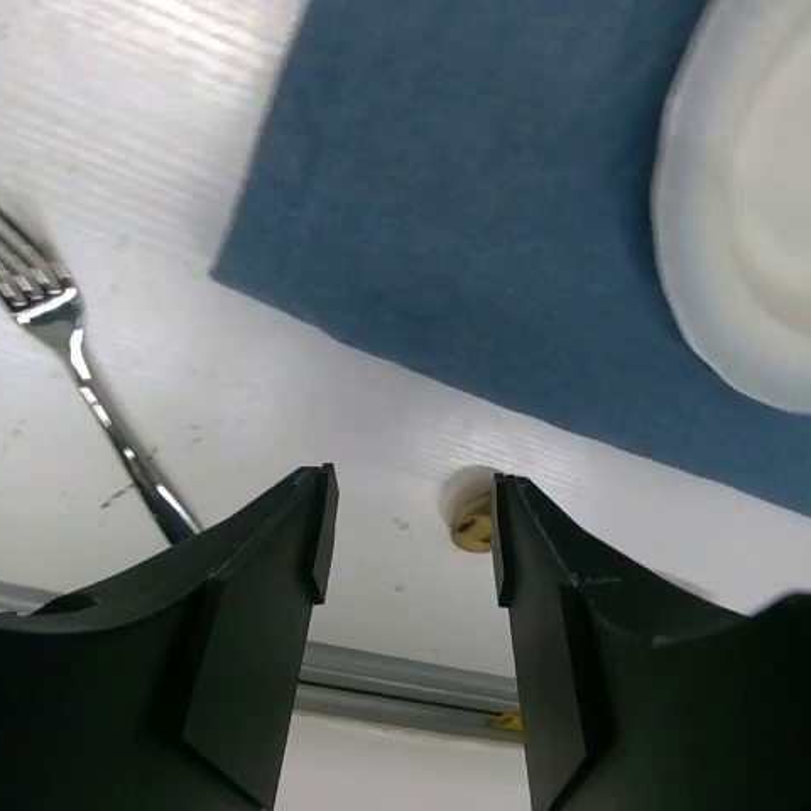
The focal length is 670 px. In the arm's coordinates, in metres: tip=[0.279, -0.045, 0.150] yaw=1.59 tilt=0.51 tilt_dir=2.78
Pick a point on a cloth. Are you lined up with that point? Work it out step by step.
Cloth: at (445, 210)
Going straight down, the gripper lands at: (358, 326)
Gap right in the picture ~ 0.035 m
Gap up in the picture ~ 0.043 m
Picture right, in the arm's axes = (cos(yaw), sin(yaw)) = (cos(1.59), sin(1.59)) = (-0.019, 1.000)
Picture up, in the arm's axes = (-sin(yaw), cos(yaw)) = (-1.000, -0.019)
Move = gap right * picture right + gap up * picture up = 0.035 * (-0.019, 1.000) + 0.043 * (-1.000, -0.019) = (-0.044, 0.034) m
New position = tip + move = (0.279, -0.045) + (-0.044, 0.034) = (0.235, -0.011) m
Distance to move = sqrt((-0.044)**2 + 0.034**2) = 0.056 m
Lined up (within 0.02 m)? 0.056 >= 0.02, so no
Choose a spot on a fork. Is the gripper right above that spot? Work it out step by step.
Fork: at (24, 274)
Going straight down, the gripper lands at: (358, 326)
Gap right in the picture ~ -0.122 m
Gap up in the picture ~ 0.023 m
Picture right, in the arm's axes = (cos(yaw), sin(yaw)) = (cos(1.59), sin(1.59)) = (-0.019, 1.000)
Picture up, in the arm's axes = (-sin(yaw), cos(yaw)) = (-1.000, -0.019)
Move = gap right * picture right + gap up * picture up = -0.122 * (-0.019, 1.000) + 0.023 * (-1.000, -0.019) = (-0.021, -0.122) m
New position = tip + move = (0.279, -0.045) + (-0.021, -0.122) = (0.258, -0.167) m
Distance to move = sqrt((-0.021)**2 + (-0.122)**2) = 0.124 m
Lined up (within 0.02 m)? 0.124 >= 0.02, so no
